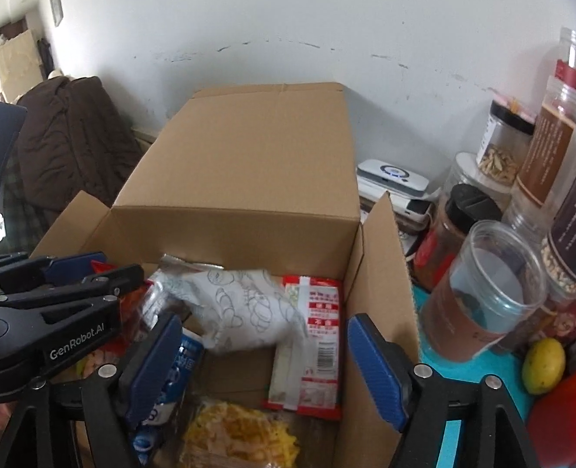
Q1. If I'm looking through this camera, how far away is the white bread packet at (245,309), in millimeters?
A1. The depth is 179 millimeters.

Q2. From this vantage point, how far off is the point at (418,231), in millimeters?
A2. Depth: 301 millimeters.

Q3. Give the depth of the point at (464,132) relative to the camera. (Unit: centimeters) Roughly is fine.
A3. Estimated at 26 centimeters.

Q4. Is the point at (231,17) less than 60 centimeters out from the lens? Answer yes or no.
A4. yes

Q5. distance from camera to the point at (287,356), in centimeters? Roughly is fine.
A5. About 19 centimeters.

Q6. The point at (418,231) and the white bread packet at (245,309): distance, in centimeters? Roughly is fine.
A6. I get 23 centimeters.

